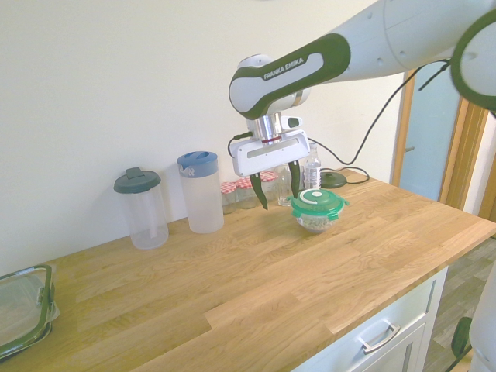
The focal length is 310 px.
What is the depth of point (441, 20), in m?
0.371
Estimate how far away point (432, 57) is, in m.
0.413
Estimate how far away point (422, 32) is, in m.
0.388
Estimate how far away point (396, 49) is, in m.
0.417
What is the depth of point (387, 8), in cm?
41.2
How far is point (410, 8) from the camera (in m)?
0.388
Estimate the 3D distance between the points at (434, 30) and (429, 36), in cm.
0.8
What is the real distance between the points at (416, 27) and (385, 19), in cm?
4.4
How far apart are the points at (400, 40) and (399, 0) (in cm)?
5.0
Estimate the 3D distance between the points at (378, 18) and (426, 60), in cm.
8.6
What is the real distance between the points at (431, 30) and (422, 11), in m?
0.026
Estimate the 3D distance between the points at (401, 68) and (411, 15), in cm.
7.4
